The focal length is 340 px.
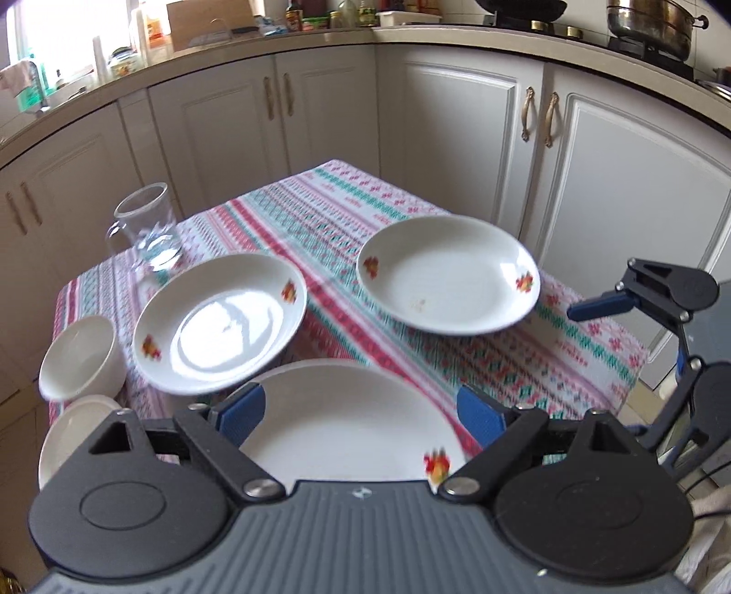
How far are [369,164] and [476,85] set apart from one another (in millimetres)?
584

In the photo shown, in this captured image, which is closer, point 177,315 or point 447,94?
point 177,315

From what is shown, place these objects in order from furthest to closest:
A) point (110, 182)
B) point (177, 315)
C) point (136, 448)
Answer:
point (110, 182), point (177, 315), point (136, 448)

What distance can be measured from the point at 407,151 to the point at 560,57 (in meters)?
0.691

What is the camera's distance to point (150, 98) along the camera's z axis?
2.141 ft

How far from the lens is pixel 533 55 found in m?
0.532

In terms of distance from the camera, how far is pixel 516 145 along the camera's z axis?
2.436 feet

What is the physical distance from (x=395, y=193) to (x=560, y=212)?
52.7 cm

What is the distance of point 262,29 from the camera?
0.999 m

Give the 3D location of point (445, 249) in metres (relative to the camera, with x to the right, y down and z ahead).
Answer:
(0.096, -0.067, 0.381)

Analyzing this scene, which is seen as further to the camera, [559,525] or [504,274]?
[504,274]

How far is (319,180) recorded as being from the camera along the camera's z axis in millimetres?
554

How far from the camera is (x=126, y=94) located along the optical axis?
1.909ft

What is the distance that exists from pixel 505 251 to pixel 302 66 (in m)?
0.919

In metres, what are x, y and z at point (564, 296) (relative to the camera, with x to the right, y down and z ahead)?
(0.222, -0.012, 0.326)

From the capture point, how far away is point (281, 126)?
95.0 cm

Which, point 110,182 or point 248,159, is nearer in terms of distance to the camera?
point 110,182

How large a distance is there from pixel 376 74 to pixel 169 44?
81.9cm

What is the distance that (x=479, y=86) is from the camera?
0.728m

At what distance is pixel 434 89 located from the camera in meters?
0.860

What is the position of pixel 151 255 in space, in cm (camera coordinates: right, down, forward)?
(-28.3, -7.0, 39.2)

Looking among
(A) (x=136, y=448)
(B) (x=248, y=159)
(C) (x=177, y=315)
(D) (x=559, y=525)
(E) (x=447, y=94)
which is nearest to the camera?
(D) (x=559, y=525)

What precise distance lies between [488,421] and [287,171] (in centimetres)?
111.5
